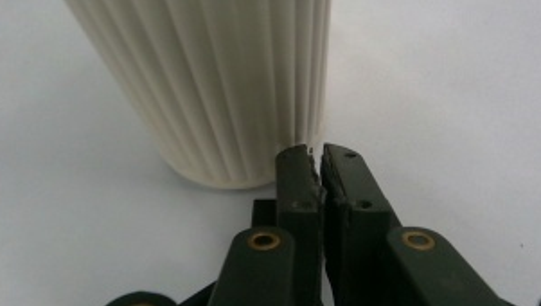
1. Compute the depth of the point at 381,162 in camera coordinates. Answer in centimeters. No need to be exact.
12 centimeters
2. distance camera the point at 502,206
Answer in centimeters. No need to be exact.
11 centimeters
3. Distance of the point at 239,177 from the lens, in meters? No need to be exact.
0.10 meters
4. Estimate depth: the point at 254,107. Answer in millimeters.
77 millimeters
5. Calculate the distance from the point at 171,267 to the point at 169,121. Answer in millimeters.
48 millimeters
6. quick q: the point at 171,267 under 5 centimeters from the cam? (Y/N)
N
